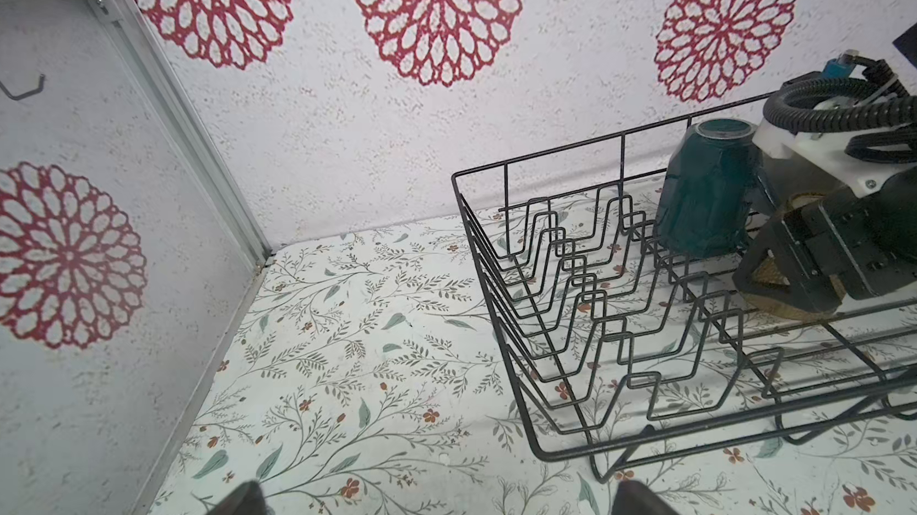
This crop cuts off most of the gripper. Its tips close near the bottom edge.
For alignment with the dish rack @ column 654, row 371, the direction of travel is right.
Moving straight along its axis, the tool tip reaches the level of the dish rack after 204mm.
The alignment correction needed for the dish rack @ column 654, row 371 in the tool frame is 184mm right and 123mm down.
